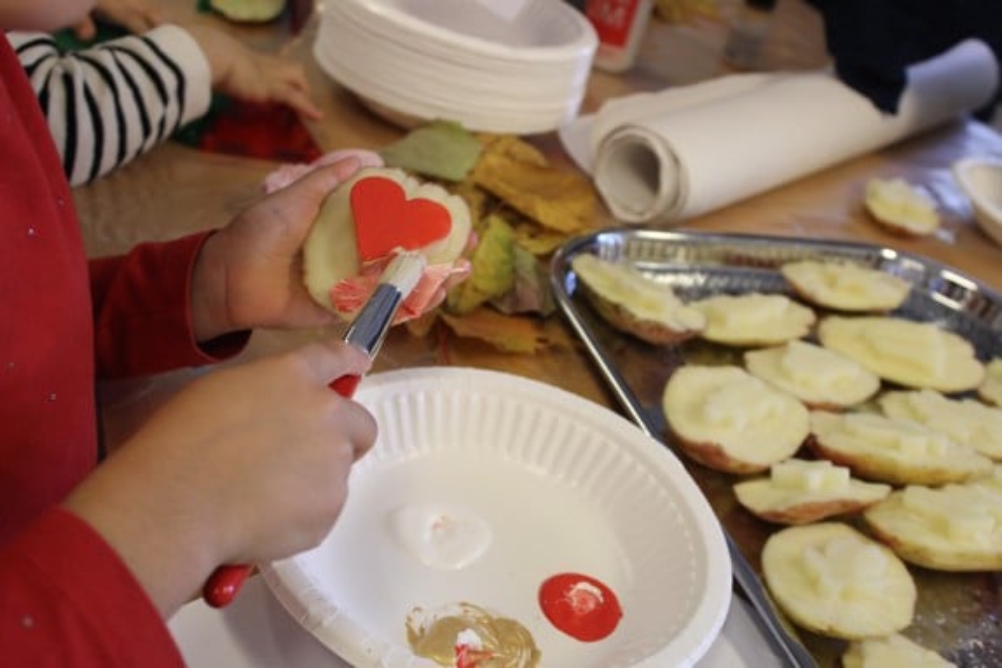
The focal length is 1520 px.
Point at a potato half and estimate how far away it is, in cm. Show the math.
Location: (838, 581)
Edges: (763, 550), (913, 613)
Size in the image = sqrt((913 - 763)^2 + (613 - 550)^2) = 163 px
True size ≈ 6.8 cm
Depth = focal length * true size / size in the image = 1520 * 6.8 / 163 = 63.4 cm
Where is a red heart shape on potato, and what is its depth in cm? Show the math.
Location: (393, 218)
Edges: (351, 210), (449, 229)
Size in the image = sqrt((449 - 351)^2 + (229 - 210)^2) = 100 px
True size ≈ 3.8 cm
Depth = focal length * true size / size in the image = 1520 * 3.8 / 100 = 57.8 cm
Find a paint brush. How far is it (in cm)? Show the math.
Location: (346, 384)
Edges: (213, 604), (416, 252)
Size in the image = sqrt((416 - 213)^2 + (604 - 252)^2) = 406 px
True size ≈ 14.2 cm
Depth = focal length * true size / size in the image = 1520 * 14.2 / 406 = 53.2 cm
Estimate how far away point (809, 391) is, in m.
0.75
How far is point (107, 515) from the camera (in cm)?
46.5
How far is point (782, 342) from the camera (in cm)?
79.4
